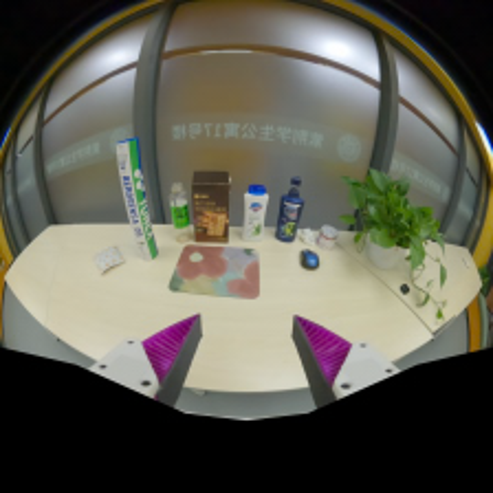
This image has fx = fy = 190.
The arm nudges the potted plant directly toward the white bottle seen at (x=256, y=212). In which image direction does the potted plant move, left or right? Left.
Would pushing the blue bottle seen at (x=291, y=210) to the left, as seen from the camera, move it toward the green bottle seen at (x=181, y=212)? Yes.
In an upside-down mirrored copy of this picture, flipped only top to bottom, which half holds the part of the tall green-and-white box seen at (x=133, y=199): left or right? Left.
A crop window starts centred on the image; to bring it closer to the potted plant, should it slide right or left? Right.
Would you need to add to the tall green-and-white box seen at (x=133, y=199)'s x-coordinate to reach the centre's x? Yes.
